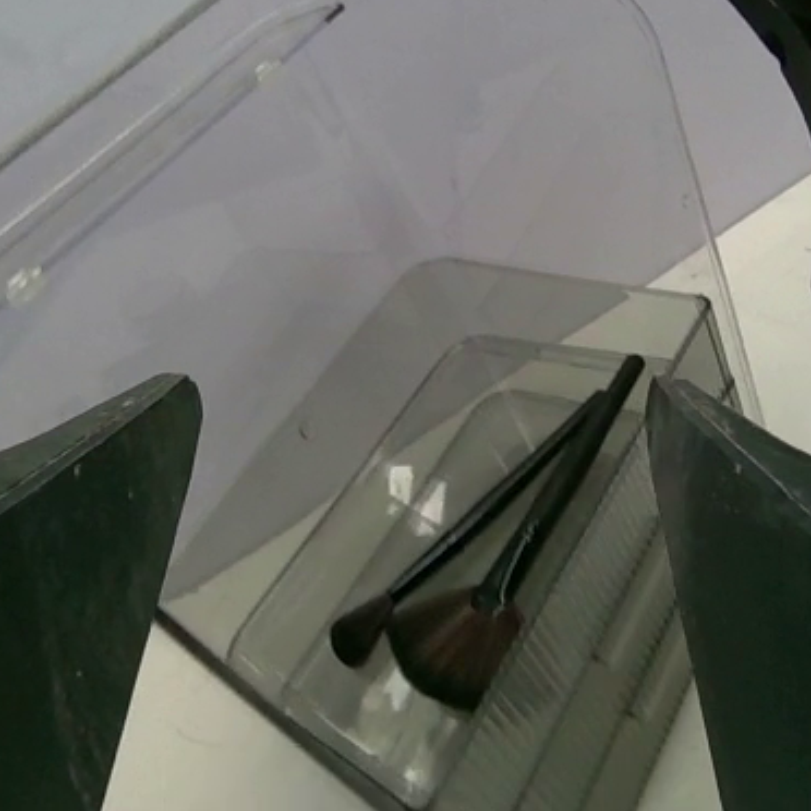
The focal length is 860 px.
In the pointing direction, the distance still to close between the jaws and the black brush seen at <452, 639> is 3.2 centimetres.
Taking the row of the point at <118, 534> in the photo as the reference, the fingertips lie above it.
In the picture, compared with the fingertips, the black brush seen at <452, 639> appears lower.
